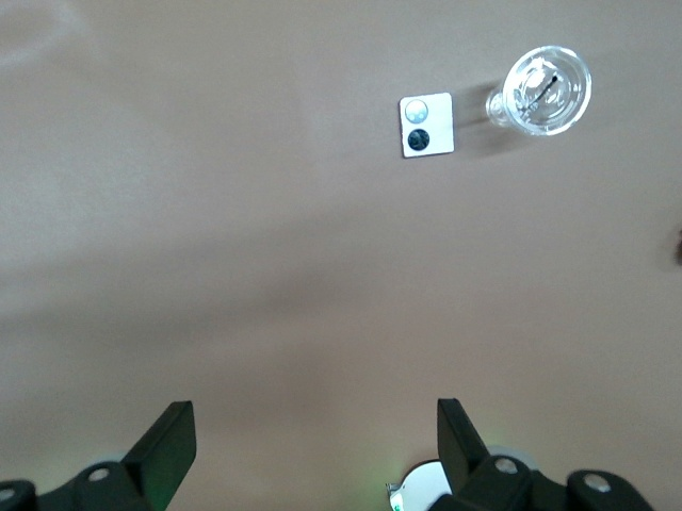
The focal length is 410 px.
### the phone at x=426, y=126 how wide
1: 1.8 inches
2: 3.0 inches
2

### How far off is the phone at x=426, y=126 from whoever took this picture?
1: 13.4 inches
2: 24.3 inches
2

### How far off is the cup at x=547, y=89 from whoever took this picture?
1: 18.1 inches
2: 5.8 inches
3: 3.3 inches
4: 10.3 inches
1

